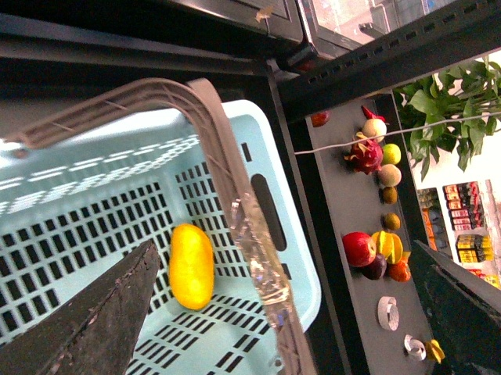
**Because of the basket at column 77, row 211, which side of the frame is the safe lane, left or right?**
right

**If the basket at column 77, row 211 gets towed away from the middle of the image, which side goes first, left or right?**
left

